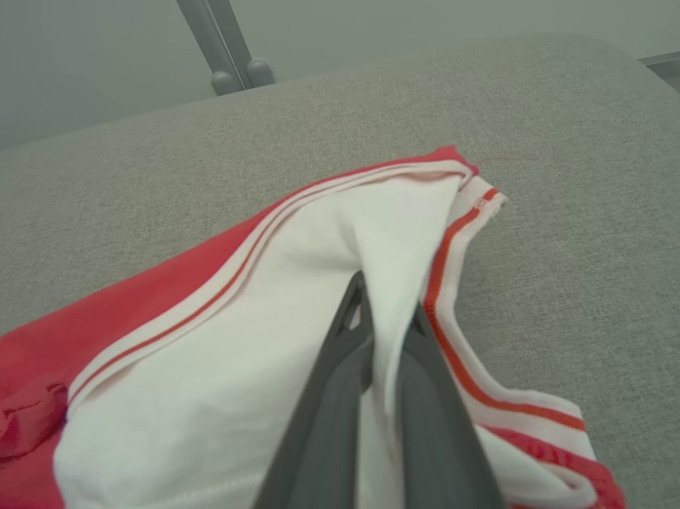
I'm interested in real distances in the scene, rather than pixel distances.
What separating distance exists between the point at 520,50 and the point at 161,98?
1.780 feet

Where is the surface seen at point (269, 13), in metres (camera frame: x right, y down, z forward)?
(-0.100, -0.344, 0.533)

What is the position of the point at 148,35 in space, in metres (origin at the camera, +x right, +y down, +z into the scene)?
(-0.273, -0.313, 0.542)

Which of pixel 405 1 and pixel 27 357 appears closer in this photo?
pixel 27 357

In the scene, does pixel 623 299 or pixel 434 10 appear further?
pixel 434 10

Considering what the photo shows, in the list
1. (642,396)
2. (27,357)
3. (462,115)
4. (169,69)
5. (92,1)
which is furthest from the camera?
(169,69)

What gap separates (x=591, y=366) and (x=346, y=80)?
0.292 metres

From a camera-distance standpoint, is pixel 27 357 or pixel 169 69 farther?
pixel 169 69

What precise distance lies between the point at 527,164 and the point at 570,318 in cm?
11.2

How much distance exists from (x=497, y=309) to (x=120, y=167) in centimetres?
30.7

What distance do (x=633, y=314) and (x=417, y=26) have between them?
55.6 cm

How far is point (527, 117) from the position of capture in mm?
272

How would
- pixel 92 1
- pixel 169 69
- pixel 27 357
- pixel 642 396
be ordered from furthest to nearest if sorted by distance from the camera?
pixel 169 69 → pixel 92 1 → pixel 27 357 → pixel 642 396

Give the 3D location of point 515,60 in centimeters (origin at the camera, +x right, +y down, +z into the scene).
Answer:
(15.6, -17.2, 31.9)

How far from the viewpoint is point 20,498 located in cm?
17.6

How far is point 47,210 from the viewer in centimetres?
30.0

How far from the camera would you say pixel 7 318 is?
9.50 inches

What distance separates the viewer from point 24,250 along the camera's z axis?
0.906 feet

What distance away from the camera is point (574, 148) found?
24.8 centimetres

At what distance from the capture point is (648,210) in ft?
0.696

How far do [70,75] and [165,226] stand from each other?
19.18 inches

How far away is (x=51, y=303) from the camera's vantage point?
9.52 inches

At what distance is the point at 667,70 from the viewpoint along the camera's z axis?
0.810 meters
